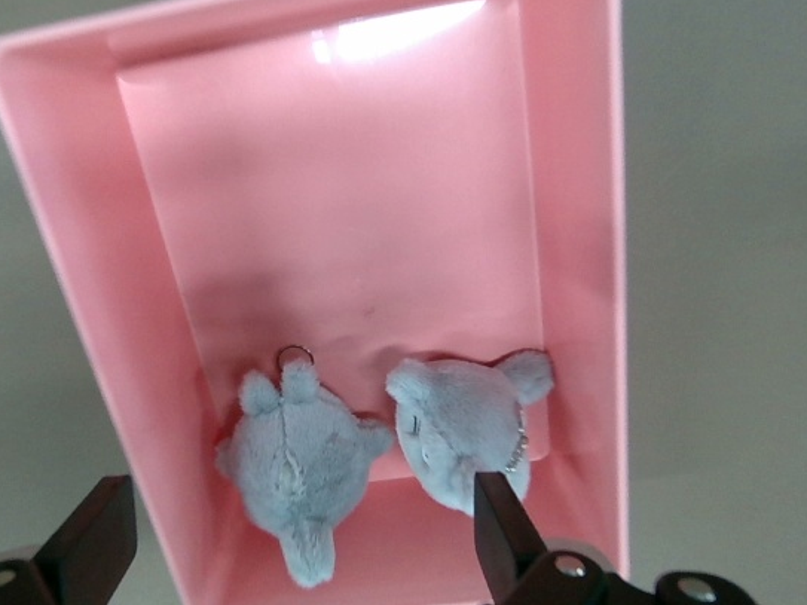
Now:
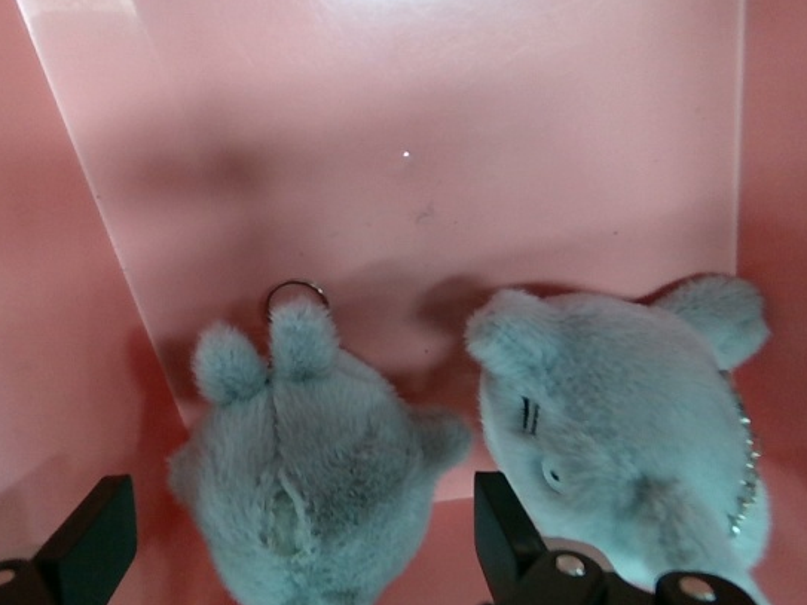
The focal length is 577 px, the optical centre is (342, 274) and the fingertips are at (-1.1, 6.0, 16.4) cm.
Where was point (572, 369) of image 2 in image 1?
[436, 402]
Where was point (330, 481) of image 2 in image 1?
[312, 457]
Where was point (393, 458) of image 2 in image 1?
[346, 447]
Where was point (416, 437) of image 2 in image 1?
[360, 437]
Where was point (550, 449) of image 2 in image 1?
[423, 442]
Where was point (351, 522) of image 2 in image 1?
[322, 479]
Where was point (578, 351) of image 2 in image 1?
[439, 393]
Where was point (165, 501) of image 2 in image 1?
[212, 473]
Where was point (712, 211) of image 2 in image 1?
[527, 317]
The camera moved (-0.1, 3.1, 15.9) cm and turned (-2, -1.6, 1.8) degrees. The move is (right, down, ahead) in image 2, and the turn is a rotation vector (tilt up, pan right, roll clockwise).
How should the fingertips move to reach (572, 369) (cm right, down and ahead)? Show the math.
Match in image 1: (436, 402)
Lens distortion: small
Corrected for the turn = (436, 402) rotated by (2, 1.6, -1.8) degrees = (456, 378)
Shift in x = 456 - 572 = -116 px
Pixels from centre = 456 - 342 = 114 px
Depth = (focal length * move right - pixels from centre * move ahead) / shift = (577 * (-0.1) - 114 * 15.9) / (-116) = (-57.7 - 1812.6) / (-116) = -1870.3 / (-116) = 16.1 cm
Right of the camera = (x - centre x) * depth / focal length = (572 - 342) * 16.1 / 577 = 6.4 cm
Down from the camera = (y - centre y) * depth / focal length = (369 - 274) * 16.1 / 577 = 2.7 cm
Offset = (right, down, depth) - fingertips = (6.4, 2.7, 16.1) - (-1.1, 6.0, 16.4) = (7.5, -3.3, -0.3) cm
Between the fingers? no
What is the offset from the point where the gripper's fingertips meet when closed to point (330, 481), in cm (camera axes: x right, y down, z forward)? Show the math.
Match in image 1: (312, 457)
Lens distortion: small
Corrected for the turn = (312, 457) rotated by (2, 1.6, -1.8) degrees = (334, 435)
Shift in y = 435 - 481 = -46 px
Pixels from centre = 435 - 274 = 161 px
Depth = (focal length * move down - pixels from centre * move ahead) / shift = (577 * 3.1 - 161 * 15.9) / (-46) = (1788.7 - 2559.9) / (-46) = -771.2 / (-46) = 16.8 cm
Right of the camera = (x - centre x) * depth / focal length = (330 - 342) * 16.8 / 577 = -0.3 cm
Down from the camera = (y - centre y) * depth / focal length = (481 - 274) * 16.8 / 577 = 6.0 cm
Offset = (right, down, depth) - fingertips = (-0.3, 6.0, 16.8) - (-1.1, 6.0, 16.4) = (0.8, 0.0, 0.4) cm
Between the fingers? yes
